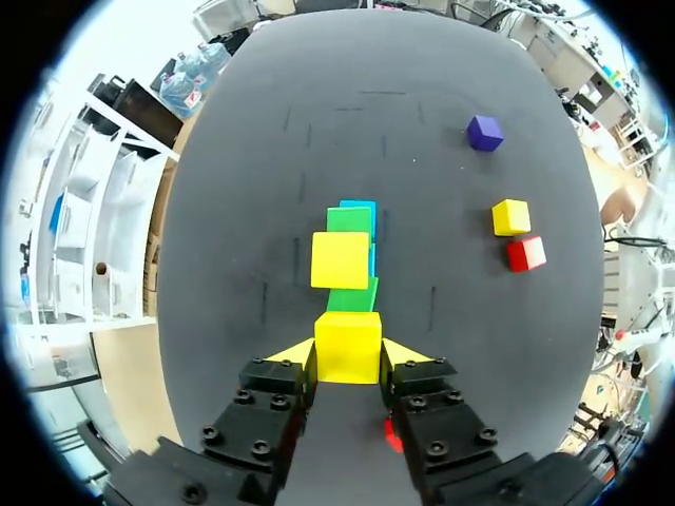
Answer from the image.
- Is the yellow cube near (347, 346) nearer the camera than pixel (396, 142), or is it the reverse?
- That's the yellow cube near (347, 346).
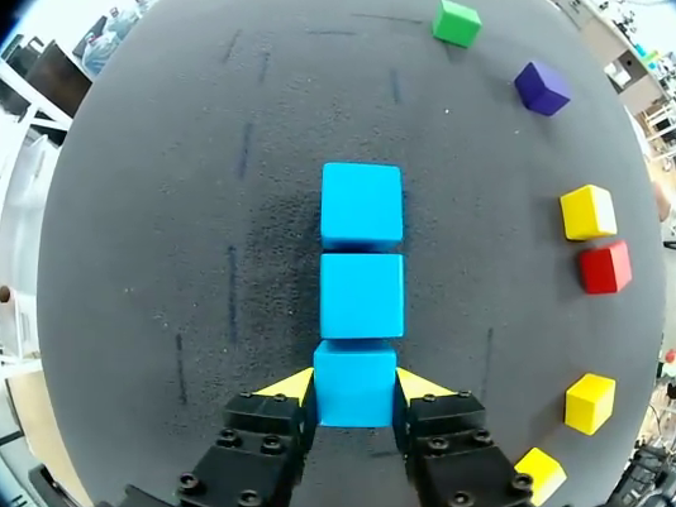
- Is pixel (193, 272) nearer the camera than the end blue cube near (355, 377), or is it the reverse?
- That's the end blue cube near (355, 377).
